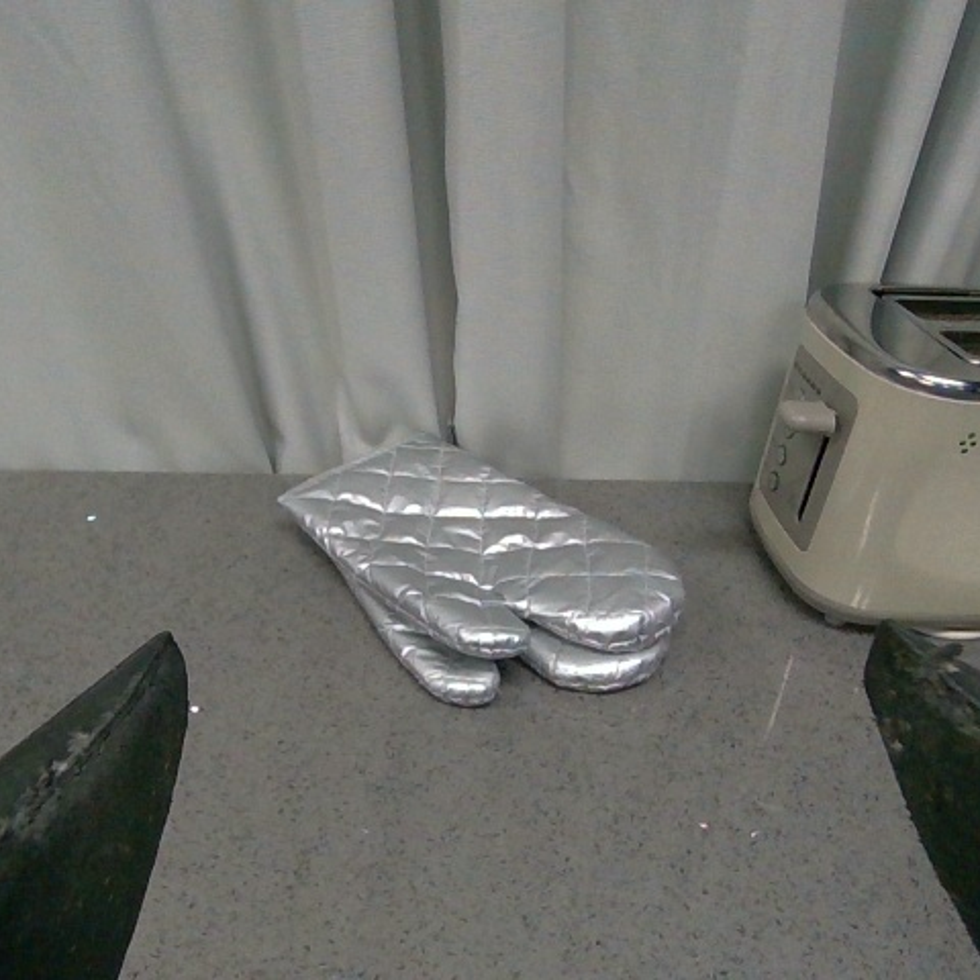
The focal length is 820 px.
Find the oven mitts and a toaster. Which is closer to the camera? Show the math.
Oven mitts: at (482, 562), depth ≈ 54.5 cm
Toaster: at (952, 493), depth ≈ 46.4 cm
Compare the depths: 46.4 < 54.5
Answer: toaster
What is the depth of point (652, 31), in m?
0.514
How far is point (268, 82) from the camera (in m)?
0.538
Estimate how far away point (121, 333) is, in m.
0.626
